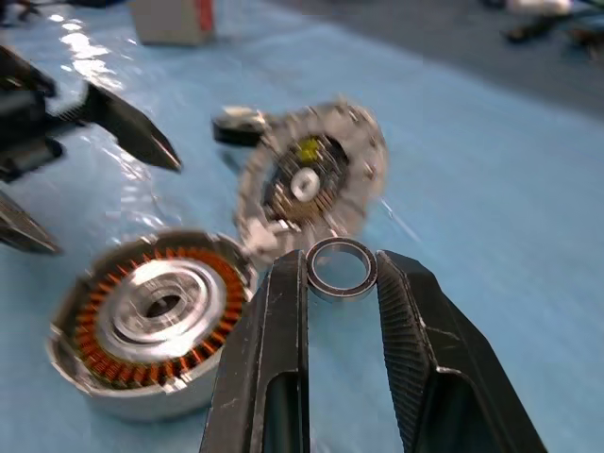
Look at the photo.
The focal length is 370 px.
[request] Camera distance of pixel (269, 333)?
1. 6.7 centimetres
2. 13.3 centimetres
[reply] 1
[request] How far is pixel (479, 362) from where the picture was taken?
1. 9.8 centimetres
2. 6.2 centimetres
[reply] 2
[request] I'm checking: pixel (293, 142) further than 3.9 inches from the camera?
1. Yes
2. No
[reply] 1
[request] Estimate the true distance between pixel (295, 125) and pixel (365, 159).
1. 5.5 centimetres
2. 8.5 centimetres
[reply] 1
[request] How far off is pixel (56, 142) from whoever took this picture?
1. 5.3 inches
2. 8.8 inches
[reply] 2
